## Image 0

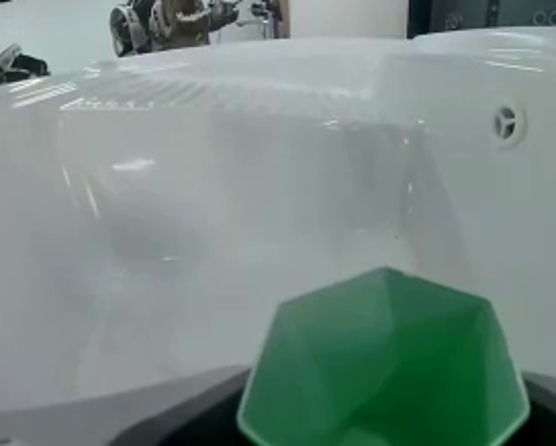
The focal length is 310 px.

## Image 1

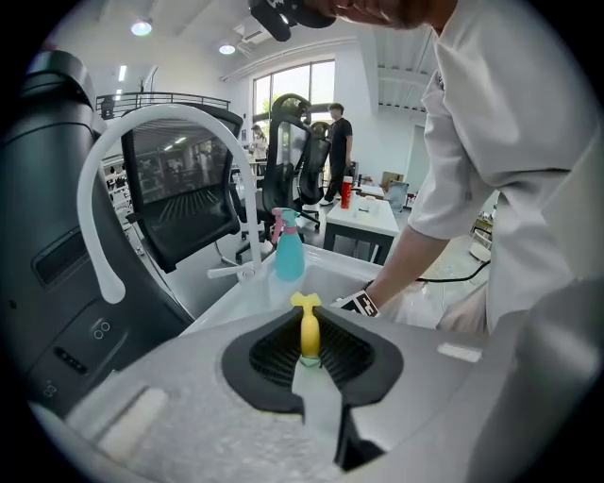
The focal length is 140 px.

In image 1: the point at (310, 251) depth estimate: 47.6 centimetres
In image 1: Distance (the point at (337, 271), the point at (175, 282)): 118.8 centimetres
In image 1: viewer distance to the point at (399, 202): 345.6 centimetres
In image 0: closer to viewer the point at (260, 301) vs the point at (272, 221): The point at (260, 301)
